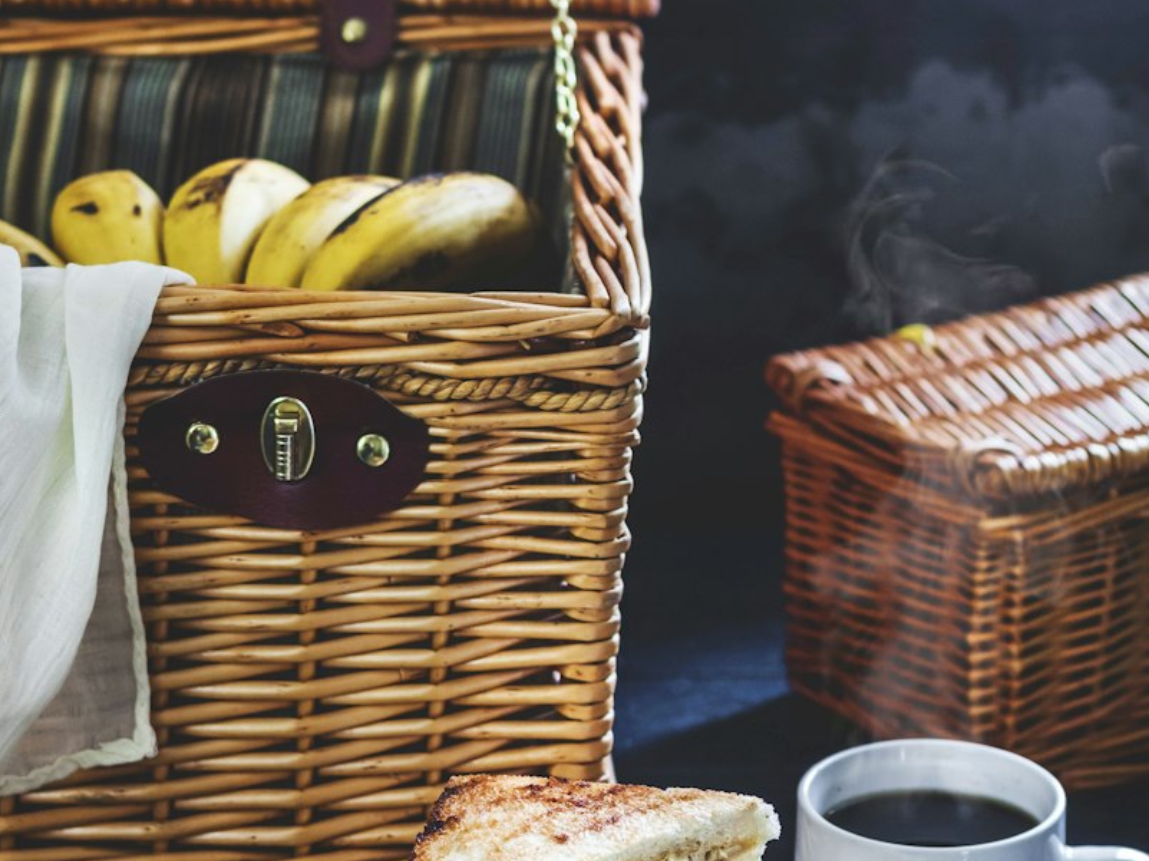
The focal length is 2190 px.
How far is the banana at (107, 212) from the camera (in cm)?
129.7
